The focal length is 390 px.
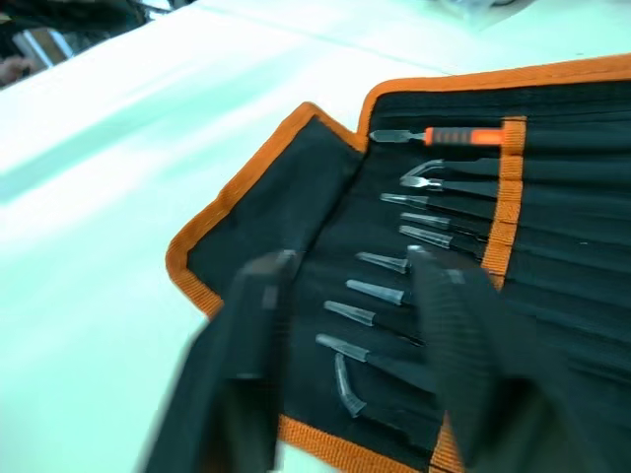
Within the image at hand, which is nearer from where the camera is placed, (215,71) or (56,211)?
(56,211)

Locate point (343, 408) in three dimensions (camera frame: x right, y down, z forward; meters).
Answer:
(0.010, 0.063, 0.139)

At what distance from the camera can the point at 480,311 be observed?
0.07 m

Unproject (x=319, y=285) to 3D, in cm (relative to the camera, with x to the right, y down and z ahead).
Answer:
(0.2, 2.3, 17.6)

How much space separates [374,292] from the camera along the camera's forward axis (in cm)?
16.5

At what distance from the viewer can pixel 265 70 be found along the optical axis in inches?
13.65

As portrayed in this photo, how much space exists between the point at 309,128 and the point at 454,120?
80 mm

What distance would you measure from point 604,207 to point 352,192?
11.3 centimetres

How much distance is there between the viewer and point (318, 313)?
0.546ft

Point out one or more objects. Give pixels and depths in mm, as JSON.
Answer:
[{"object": "orange handle", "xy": [462, 136], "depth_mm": 200}, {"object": "tweezers", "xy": [394, 265], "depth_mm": 171}]

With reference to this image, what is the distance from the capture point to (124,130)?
13.19 inches

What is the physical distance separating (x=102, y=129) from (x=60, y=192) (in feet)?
0.28

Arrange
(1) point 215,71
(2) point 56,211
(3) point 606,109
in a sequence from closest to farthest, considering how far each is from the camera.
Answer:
(3) point 606,109 → (2) point 56,211 → (1) point 215,71

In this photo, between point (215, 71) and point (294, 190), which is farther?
point (215, 71)

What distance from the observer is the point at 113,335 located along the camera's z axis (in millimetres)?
179

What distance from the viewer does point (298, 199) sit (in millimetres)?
206

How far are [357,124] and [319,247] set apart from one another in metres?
0.10

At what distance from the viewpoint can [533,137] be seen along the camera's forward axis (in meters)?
0.18
